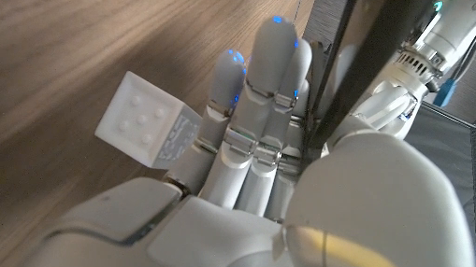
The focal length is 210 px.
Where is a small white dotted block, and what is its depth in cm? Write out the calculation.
Position in the image: (144, 130)
Edge pixels: (131, 156), (167, 93)
Size in the image = √((167 - 131)² + (156 - 93)²) = 73 px
Actual size ≈ 5.3 cm
Depth = focal length · actual size / size in the image = 210 · 5.3 / 73 = 15.2 cm
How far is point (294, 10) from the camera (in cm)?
52.5
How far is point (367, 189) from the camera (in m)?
0.06
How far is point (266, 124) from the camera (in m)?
0.09
